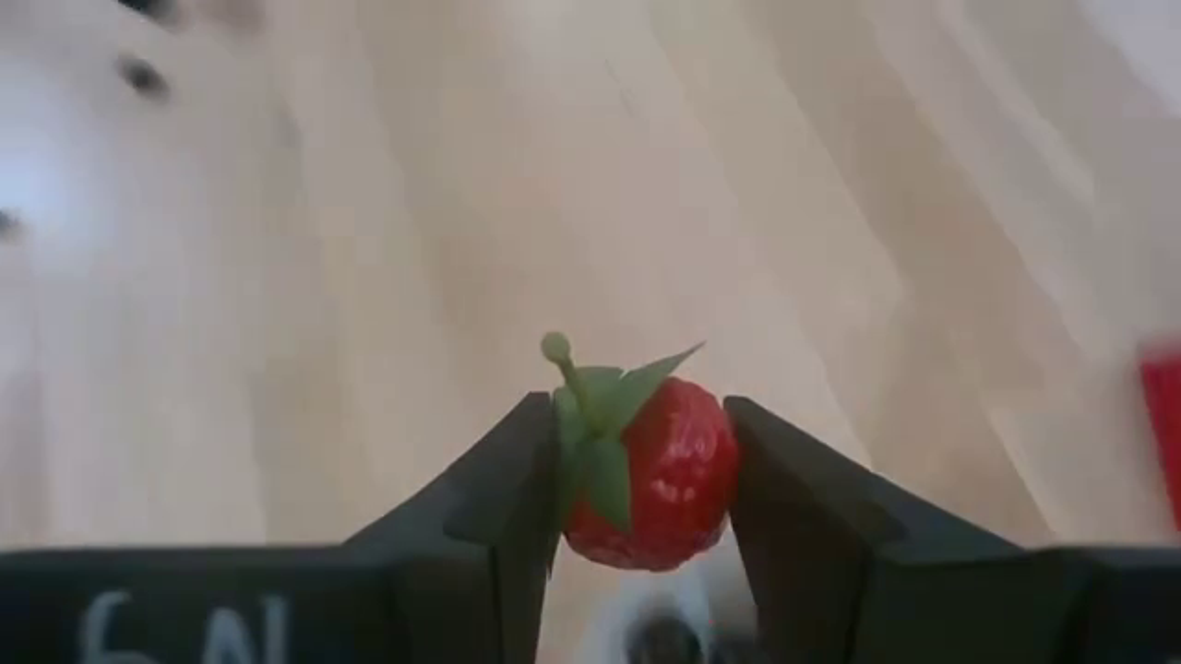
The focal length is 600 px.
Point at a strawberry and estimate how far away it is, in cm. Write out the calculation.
Location: (646, 436)
Edges: (638, 370), (657, 570)
Apparent size = √((657 − 638)² + (570 − 370)²) = 201 px
Real size ≈ 3.0 cm
Depth = focal length × real size / apparent size = 600 × 3.0 / 201 = 9.0 cm
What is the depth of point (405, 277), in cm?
27.4
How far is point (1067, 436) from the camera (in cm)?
22.1
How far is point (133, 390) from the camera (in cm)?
27.2
